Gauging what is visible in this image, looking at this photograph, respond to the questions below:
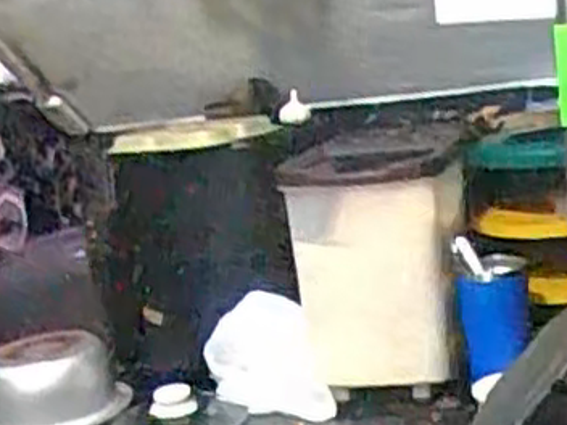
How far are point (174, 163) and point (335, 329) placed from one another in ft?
1.173

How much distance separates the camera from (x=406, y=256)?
4.479 feet

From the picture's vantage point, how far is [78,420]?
1488 mm

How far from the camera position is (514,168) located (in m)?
1.444

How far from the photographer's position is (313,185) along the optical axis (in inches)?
54.77

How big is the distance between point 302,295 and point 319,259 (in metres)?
0.055

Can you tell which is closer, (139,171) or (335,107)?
(139,171)

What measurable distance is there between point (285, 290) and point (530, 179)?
360mm

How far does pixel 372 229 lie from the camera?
53.96 inches

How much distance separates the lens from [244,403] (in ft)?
4.830

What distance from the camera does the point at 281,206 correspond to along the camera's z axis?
1.419 meters

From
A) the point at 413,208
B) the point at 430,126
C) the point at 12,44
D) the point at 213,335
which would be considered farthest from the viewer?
the point at 12,44

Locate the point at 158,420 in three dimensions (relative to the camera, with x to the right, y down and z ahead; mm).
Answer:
(-163, 272, 1431)

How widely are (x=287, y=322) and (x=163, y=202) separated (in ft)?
0.870

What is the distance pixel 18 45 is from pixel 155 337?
23.64 inches

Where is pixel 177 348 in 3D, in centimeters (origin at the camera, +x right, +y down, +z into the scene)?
(-14.8, 19.1, 153.5)

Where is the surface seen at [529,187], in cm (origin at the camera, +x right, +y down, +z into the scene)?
(33.1, -3.4, 144.5)

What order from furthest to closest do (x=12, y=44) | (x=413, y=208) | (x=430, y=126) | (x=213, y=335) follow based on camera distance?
(x=12, y=44) > (x=430, y=126) > (x=213, y=335) > (x=413, y=208)

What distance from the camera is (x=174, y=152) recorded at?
1556 millimetres

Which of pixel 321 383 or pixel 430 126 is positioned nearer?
pixel 321 383

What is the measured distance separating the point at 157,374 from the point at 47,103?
21.82 inches

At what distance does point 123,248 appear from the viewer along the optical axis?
160.4cm

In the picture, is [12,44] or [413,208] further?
[12,44]
